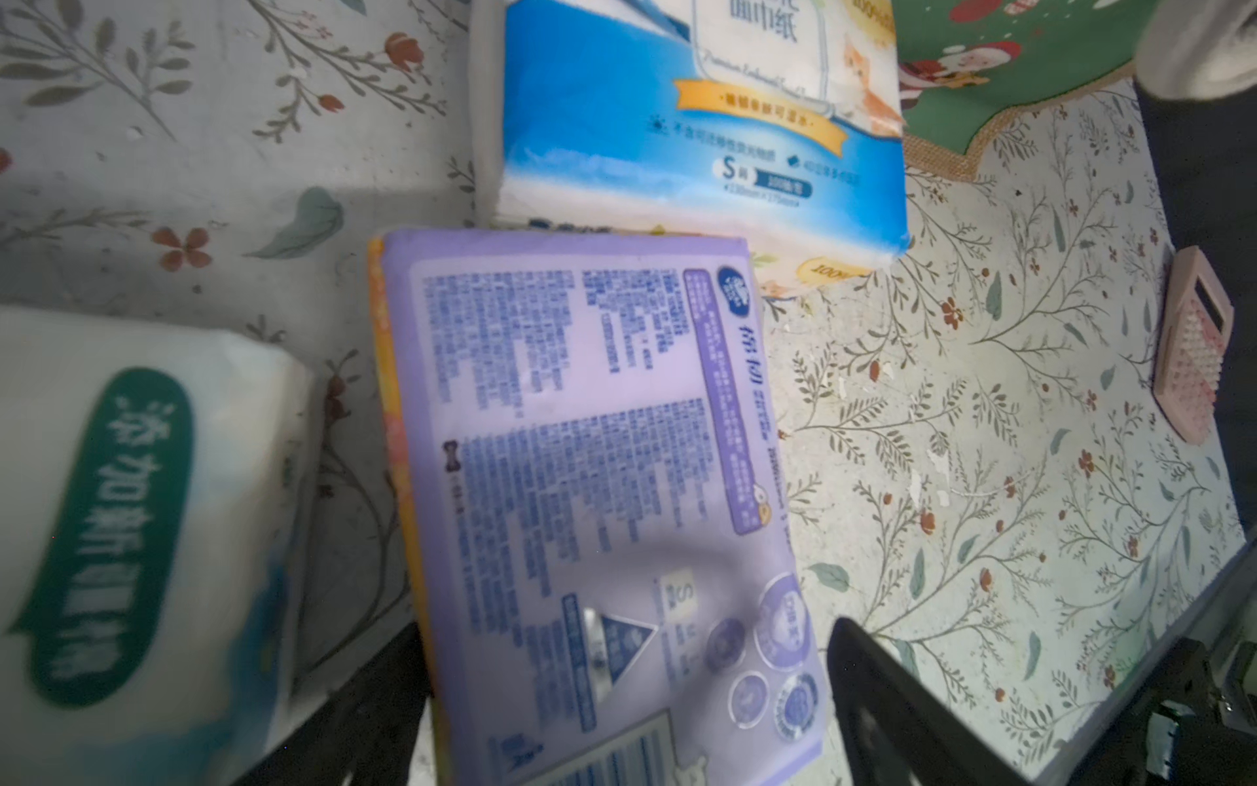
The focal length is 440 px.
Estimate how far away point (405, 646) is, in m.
0.09
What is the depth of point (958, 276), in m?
0.27
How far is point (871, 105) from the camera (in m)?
0.14
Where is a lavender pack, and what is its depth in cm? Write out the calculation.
Location: (584, 436)
Opposite edges: (410, 537), (780, 476)
Span in pixels = √((780 - 410)² + (537 - 476)²) = 375 px
True span ≈ 8.6 cm
Depth = focal length × true span / span in pixels = 440 × 8.6 / 375 = 10.1 cm
